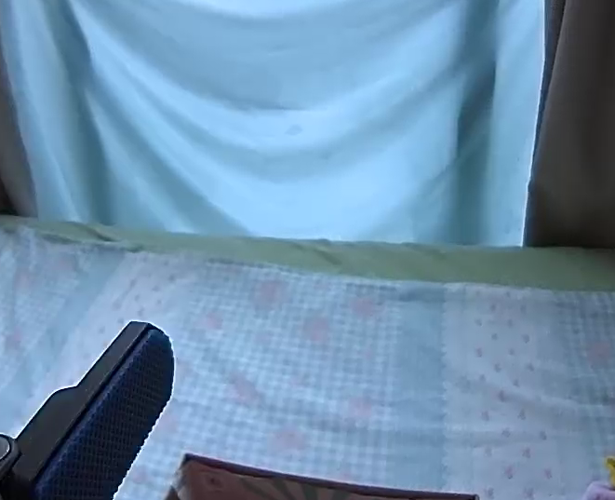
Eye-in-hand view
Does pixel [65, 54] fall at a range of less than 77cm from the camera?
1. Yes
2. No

2

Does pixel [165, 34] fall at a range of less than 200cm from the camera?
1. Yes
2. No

1

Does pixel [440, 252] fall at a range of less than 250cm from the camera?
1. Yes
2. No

1

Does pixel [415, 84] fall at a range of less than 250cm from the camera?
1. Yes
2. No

1

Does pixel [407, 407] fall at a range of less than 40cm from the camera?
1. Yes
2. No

2

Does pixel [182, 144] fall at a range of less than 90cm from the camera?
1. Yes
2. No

2

